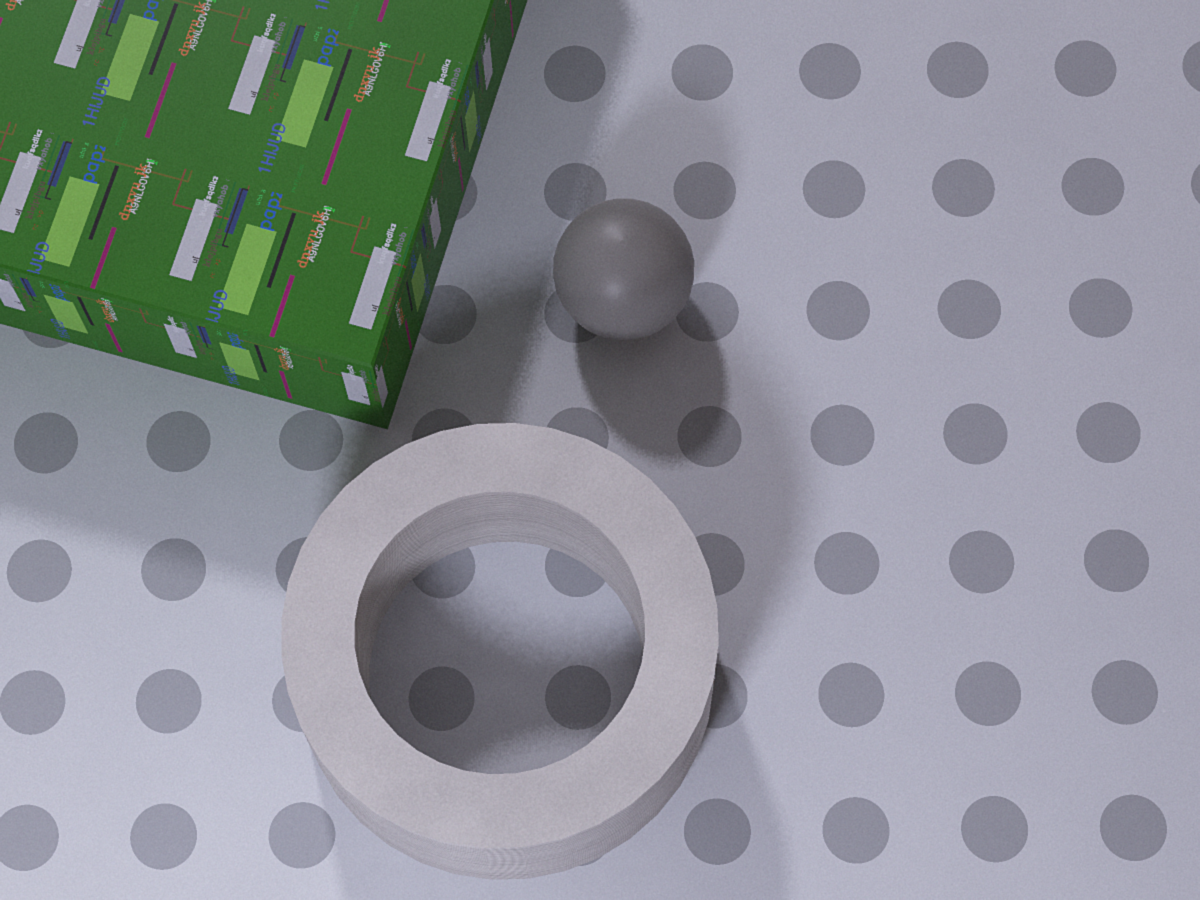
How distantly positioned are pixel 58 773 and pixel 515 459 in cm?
15.4

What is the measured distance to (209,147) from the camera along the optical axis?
2.659ft

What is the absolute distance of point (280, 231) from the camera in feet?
2.63

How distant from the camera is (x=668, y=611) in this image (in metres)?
0.78

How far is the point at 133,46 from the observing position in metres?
0.82

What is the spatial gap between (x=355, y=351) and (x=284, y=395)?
0.175 ft

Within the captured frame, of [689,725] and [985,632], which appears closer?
[689,725]

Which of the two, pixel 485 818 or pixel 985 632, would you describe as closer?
pixel 485 818

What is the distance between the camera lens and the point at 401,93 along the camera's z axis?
0.81 meters

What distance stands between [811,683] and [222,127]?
22.2cm

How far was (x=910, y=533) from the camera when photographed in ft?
2.73

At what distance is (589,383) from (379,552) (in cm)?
9.7

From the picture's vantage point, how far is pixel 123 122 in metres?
0.81

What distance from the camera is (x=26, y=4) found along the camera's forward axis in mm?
824

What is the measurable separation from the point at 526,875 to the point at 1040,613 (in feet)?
0.53

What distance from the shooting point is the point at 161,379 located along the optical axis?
84.7cm

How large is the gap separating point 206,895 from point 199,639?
2.81 inches

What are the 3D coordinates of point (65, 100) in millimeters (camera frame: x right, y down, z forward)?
(-147, -96, 815)

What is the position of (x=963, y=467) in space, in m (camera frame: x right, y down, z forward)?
(0.102, 0.005, 0.837)

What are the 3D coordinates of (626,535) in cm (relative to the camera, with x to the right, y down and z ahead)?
(0.7, 2.3, 78.2)
